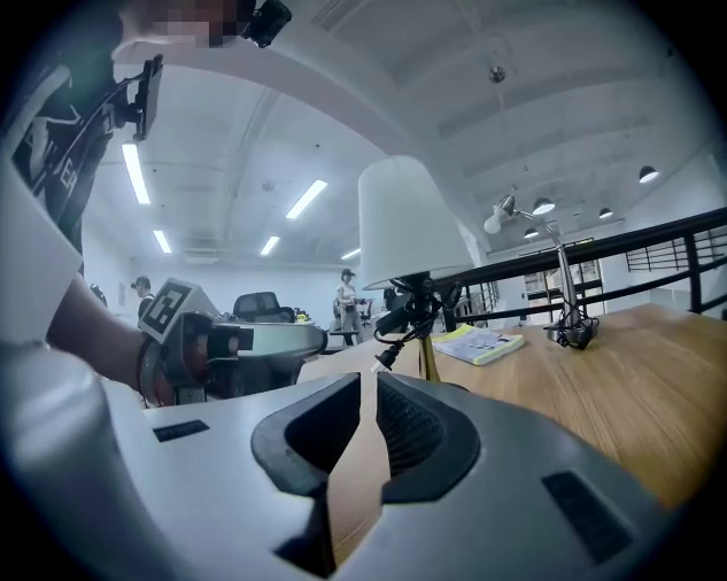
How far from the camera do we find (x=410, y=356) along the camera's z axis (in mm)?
515

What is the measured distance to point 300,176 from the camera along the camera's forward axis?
297.2 centimetres

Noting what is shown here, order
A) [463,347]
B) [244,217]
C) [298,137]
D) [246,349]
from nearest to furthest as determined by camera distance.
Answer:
[246,349], [463,347], [298,137], [244,217]

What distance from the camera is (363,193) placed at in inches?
8.98

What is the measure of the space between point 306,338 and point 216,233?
5498mm

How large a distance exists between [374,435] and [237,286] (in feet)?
18.968

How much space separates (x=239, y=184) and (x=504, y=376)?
4005mm

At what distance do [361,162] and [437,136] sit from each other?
1499mm

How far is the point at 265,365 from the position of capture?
0.428 feet

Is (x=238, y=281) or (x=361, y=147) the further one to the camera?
(x=238, y=281)

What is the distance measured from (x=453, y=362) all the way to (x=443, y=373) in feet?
0.218

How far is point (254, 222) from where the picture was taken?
12.804ft

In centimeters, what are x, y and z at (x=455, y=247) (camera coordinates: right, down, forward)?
(10.3, -4.8, 17.8)

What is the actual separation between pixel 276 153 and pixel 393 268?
342.9 centimetres

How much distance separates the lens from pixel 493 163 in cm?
285.8

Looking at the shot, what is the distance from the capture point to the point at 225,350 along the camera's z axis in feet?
0.405

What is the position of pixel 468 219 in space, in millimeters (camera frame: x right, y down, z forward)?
(2098, -1419, 3033)

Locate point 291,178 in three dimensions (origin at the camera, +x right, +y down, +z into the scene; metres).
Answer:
(-1.442, -2.226, 2.955)

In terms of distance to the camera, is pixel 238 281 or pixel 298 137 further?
pixel 238 281

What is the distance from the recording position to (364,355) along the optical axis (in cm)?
62.3

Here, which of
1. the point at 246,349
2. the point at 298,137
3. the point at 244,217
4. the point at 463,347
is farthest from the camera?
the point at 244,217

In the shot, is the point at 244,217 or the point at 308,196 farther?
the point at 244,217

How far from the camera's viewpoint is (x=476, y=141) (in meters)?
2.366
